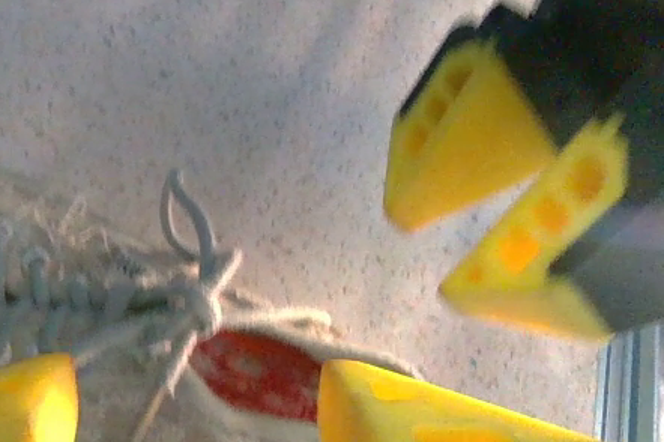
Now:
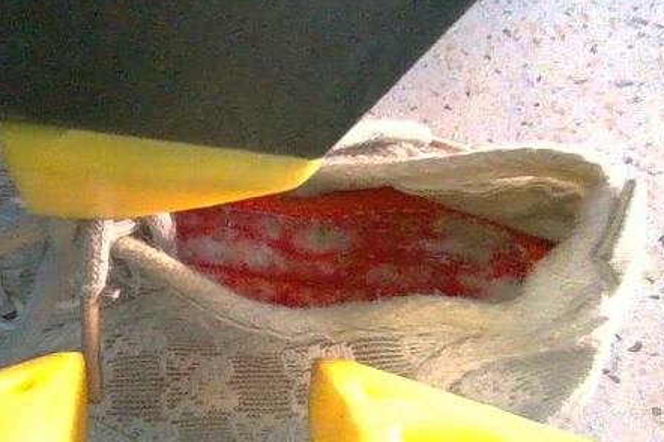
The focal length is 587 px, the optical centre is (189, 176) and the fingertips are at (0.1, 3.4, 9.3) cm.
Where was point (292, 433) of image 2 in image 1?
out of view
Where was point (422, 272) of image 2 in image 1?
[297, 406]
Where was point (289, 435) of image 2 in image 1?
out of view
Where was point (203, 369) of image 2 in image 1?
[165, 429]
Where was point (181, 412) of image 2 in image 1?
out of view
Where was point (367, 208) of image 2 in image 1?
[277, 354]
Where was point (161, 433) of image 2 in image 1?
out of view
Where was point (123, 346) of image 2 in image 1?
[117, 399]
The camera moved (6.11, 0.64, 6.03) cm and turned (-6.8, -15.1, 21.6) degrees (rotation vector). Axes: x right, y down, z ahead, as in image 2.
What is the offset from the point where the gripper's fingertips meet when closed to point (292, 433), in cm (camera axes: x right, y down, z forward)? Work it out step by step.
Same point in image 1: out of view, so can't triangulate
Estimated depth ~ 11.2 cm
Right of the camera = (x - centre x) * depth / focal length = (292 - 189) * 11.2 / 587 = 2.0 cm
Down from the camera = (y - centre y) * depth / focal length = (433 - 176) * 11.2 / 587 = 4.9 cm
From the fingertips = (right, down, depth) - fingertips = (2.0, 4.9, 11.2) - (0.1, 3.4, 9.3) = (1.9, 1.5, 1.9) cm
Between the fingers? no
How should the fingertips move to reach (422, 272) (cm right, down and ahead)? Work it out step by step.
Same point in image 1: (297, 406)
Lens distortion: small
Without the rotation = (297, 406) rotated by (6.8, 15.1, -21.6) degrees = (531, 261)
Shift in x = 531 - 422 = 109 px
Pixels from centre = 531 - 189 = 342 px
Depth = (focal length * move right - pixels from centre * move ahead) / shift = (587 * 6.11 - 342 * 6.03) / 109 = (3586.57 - 2062.26) / 109 = 1524.31 / 109 = 14.0 cm
Right of the camera = (x - centre x) * depth / focal length = (422 - 189) * 14.0 / 587 = 5.6 cm
Down from the camera = (y - centre y) * depth / focal length = (272 - 176) * 14.0 / 587 = 2.3 cm
From the fingertips = (right, down, depth) - fingertips = (5.6, 2.3, 14.0) - (0.1, 3.4, 9.3) = (5.5, -1.1, 4.7) cm
Between the fingers? no
